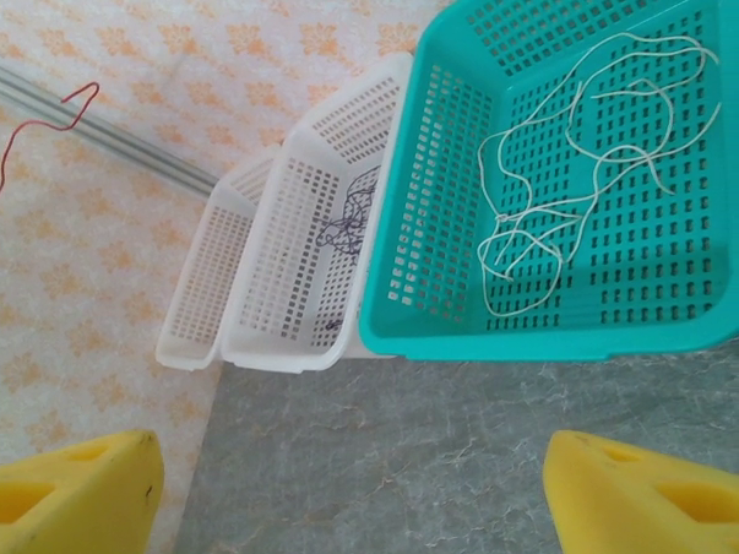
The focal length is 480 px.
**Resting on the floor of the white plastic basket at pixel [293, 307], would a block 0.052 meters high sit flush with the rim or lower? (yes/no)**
yes

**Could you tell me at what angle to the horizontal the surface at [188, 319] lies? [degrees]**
81°

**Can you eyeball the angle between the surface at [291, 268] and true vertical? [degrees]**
13°

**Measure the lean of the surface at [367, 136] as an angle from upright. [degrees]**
16°

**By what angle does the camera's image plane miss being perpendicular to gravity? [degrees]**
55°

